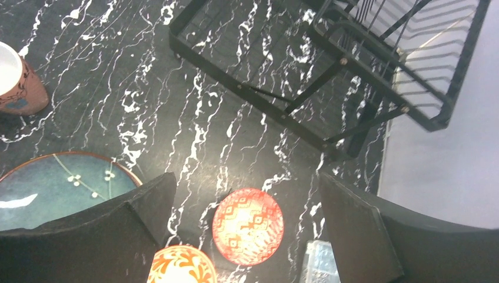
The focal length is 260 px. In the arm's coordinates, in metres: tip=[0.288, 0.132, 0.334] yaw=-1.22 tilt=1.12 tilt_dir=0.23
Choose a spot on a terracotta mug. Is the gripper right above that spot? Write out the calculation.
Terracotta mug: at (23, 92)
Where the gripper would land: (201, 195)
Error right in the image ≈ -0.246 m
Error up in the image ≈ 0.131 m
Image right, in the arm's axes = (cos(yaw), sin(yaw)) = (cos(-1.22), sin(-1.22)) = (0.344, -0.939)
Image up, in the arm's axes = (-sin(yaw), cos(yaw)) = (0.939, 0.344)
Move = error right * image right + error up * image up = -0.246 * (0.344, -0.939) + 0.131 * (0.939, 0.344) = (0.038, 0.276) m
Goal = tip + move = (0.288, 0.132) + (0.038, 0.276) = (0.326, 0.408) m
Distance to move = sqrt(0.038^2 + 0.276^2) = 0.279 m
Lined up (within 0.02 m)? 0.279 >= 0.02, so no
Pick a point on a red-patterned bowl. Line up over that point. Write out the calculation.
Red-patterned bowl: at (182, 265)
Where the gripper would land: (201, 195)
Error right in the image ≈ -0.028 m
Error up in the image ≈ -0.110 m
Image right, in the arm's axes = (cos(yaw), sin(yaw)) = (cos(-1.22), sin(-1.22)) = (0.344, -0.939)
Image up, in the arm's axes = (-sin(yaw), cos(yaw)) = (0.939, 0.344)
Move = error right * image right + error up * image up = -0.028 * (0.344, -0.939) + (-0.110) * (0.939, 0.344) = (-0.113, -0.012) m
Goal = tip + move = (0.288, 0.132) + (-0.113, -0.012) = (0.175, 0.120) m
Distance to move = sqrt((-0.113)^2 + (-0.012)^2) = 0.114 m
Lined up to begin with (within 0.02 m)? 0.114 >= 0.02, so no
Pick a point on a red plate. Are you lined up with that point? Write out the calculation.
Red plate: at (248, 224)
Where the gripper would land: (201, 195)
Error right in the image ≈ 0.081 m
Error up in the image ≈ -0.050 m
Image right, in the arm's axes = (cos(yaw), sin(yaw)) = (cos(-1.22), sin(-1.22)) = (0.344, -0.939)
Image up, in the arm's axes = (-sin(yaw), cos(yaw)) = (0.939, 0.344)
Move = error right * image right + error up * image up = 0.081 * (0.344, -0.939) + (-0.050) * (0.939, 0.344) = (-0.019, -0.093) m
Goal = tip + move = (0.288, 0.132) + (-0.019, -0.093) = (0.269, 0.039) m
Distance to move = sqrt((-0.019)^2 + (-0.093)^2) = 0.095 m
Lined up (within 0.02 m)? 0.095 >= 0.02, so no
